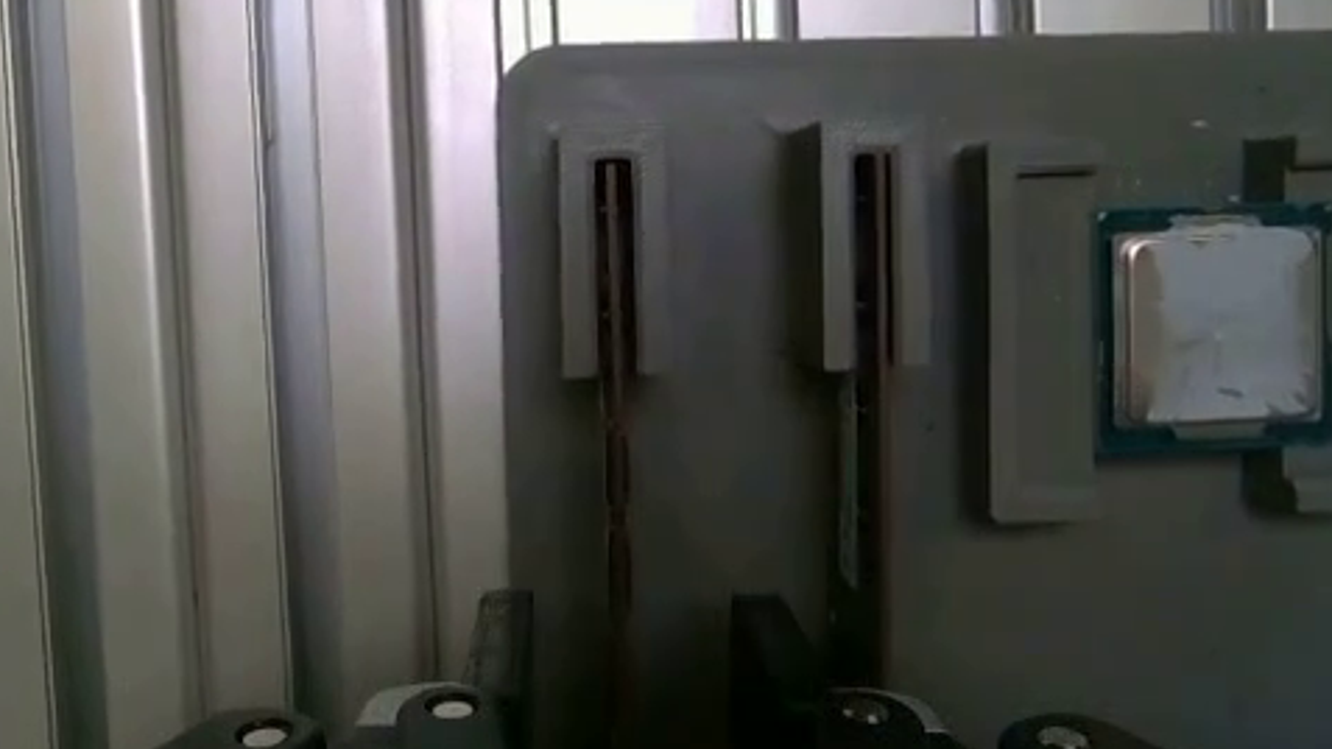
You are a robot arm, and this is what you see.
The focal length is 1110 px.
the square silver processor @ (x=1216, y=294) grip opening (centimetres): 3
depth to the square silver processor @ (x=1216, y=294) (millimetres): 162
